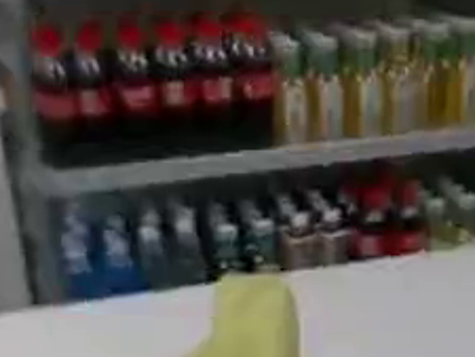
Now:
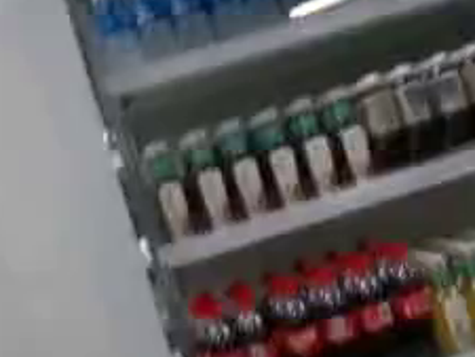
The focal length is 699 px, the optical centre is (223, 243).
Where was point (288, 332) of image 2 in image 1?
[124, 87]
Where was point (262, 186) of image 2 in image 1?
out of view
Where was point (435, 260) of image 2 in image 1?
[289, 47]
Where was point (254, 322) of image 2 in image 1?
[92, 68]
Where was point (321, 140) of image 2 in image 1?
out of view
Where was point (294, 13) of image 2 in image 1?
out of view
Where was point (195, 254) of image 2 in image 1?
out of view
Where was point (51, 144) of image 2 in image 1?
out of view
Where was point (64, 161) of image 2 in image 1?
out of view
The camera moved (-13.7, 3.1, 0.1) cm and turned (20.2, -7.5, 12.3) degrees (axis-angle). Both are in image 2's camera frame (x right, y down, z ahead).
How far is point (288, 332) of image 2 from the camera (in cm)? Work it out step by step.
Match in image 1: (124, 87)
Lens distortion: small
With the camera's turn undone = (124, 87) rotated by (-20.2, 7.5, -12.3) degrees = (213, 350)
Disparity in x = 213 - 288 = -75 px
Pixels from centre = 213 - 223 = -10 px
Depth = (focal length * move right - pixels from centre * move ahead) / disparity = (699 * (-13.7) - (-10) * 0.1) / (-75) = (-9576.3 - (-1)) / (-75) = -9575.3 / (-75) = 127.7 cm
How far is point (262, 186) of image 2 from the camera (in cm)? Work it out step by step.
Match in image 1: out of view, so can't triangulate
Depth: about 130.9 cm
